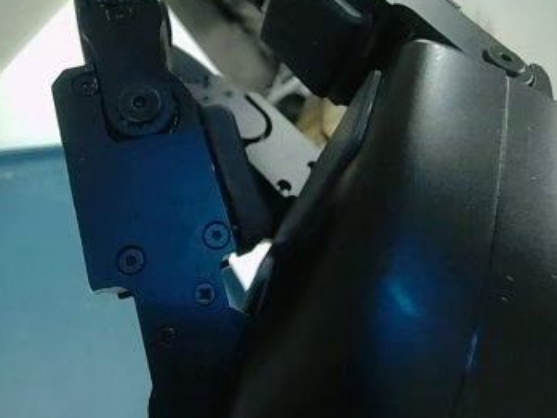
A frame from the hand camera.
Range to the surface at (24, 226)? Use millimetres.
About 198 millimetres from the camera.
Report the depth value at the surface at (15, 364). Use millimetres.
Somewhere near 171 millimetres.
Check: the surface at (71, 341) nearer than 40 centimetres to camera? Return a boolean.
true
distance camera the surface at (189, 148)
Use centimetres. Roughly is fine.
Roughly 7 centimetres from the viewpoint.
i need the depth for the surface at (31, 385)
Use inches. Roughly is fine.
Somewhere near 7 inches.
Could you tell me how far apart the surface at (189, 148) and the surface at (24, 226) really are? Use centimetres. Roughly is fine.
Roughly 15 centimetres.
